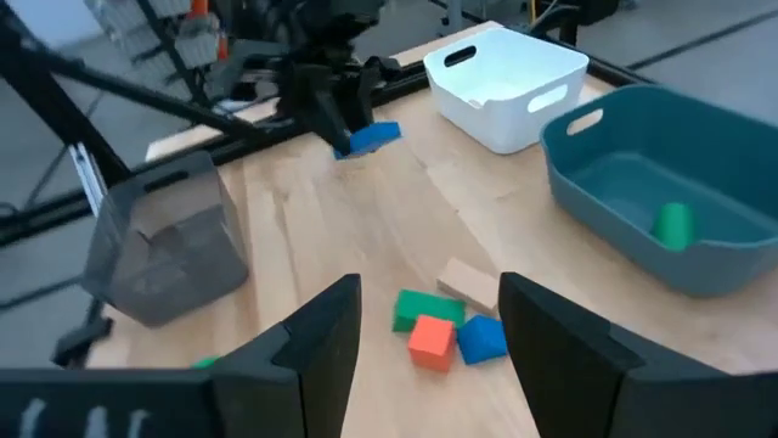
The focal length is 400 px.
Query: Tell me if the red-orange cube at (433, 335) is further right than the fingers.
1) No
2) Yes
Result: 2
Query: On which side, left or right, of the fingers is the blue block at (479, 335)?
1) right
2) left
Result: 1
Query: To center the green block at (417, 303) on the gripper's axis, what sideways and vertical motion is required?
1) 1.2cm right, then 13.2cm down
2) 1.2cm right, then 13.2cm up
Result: 1
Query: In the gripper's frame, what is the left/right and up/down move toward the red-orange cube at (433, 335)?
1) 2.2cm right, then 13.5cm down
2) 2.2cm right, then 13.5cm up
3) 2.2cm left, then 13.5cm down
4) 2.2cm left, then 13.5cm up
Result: 1
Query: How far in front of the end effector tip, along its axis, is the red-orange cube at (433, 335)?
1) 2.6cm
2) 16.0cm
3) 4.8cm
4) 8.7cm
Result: 2
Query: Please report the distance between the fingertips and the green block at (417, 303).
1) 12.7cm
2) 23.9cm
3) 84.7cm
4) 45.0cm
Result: 2
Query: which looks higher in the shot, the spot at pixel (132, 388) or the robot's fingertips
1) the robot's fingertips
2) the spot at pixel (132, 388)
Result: 1
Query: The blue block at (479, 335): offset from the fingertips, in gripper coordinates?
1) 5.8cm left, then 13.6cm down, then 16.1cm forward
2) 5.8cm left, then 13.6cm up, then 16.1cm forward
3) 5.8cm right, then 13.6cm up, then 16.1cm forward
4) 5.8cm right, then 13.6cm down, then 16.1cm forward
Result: 4
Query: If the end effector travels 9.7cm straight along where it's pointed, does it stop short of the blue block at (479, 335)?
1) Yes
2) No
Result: 1
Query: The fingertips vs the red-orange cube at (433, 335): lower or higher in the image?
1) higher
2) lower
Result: 1
